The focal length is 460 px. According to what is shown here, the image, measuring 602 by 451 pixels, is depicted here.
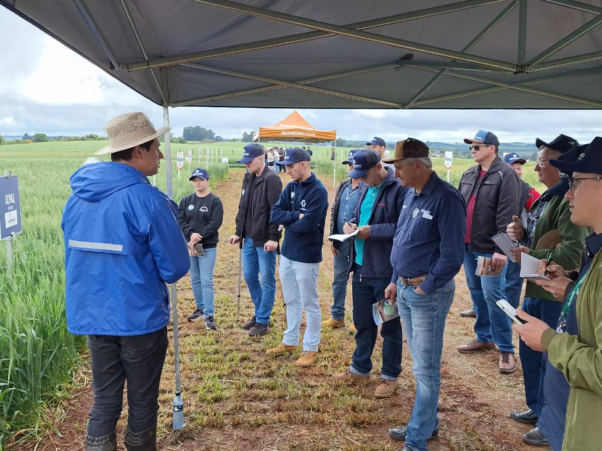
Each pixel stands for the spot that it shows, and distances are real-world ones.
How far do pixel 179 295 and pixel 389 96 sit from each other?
440cm

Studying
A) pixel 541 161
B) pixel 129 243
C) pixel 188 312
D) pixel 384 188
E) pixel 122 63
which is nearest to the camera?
pixel 129 243

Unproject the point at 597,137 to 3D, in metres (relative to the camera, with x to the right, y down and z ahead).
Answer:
(0.97, -0.29, 1.49)

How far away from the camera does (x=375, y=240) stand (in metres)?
3.64

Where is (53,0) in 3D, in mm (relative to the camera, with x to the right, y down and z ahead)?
(-986, -899, 1757)

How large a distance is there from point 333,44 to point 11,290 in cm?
404

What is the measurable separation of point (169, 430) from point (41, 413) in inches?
38.2

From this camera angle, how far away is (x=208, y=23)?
2.58 metres

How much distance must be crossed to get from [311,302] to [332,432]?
1219mm

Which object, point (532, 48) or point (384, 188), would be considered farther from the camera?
point (384, 188)

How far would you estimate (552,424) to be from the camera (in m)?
1.66

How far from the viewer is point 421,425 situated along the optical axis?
2827 mm

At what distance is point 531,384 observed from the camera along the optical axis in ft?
10.9

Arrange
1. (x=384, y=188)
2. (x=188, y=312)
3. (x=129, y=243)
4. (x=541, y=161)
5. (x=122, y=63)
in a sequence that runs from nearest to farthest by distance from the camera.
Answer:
1. (x=129, y=243)
2. (x=122, y=63)
3. (x=541, y=161)
4. (x=384, y=188)
5. (x=188, y=312)

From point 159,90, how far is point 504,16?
2319 mm

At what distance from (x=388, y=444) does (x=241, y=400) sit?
124 cm

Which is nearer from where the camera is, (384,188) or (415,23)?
(415,23)

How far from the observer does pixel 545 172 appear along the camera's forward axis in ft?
10.4

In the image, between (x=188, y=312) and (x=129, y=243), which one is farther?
(x=188, y=312)

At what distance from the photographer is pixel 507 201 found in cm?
428

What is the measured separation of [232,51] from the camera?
8.39ft

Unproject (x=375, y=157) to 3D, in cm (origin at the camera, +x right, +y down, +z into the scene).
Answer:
(61, -56, 372)

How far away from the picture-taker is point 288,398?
3851 millimetres
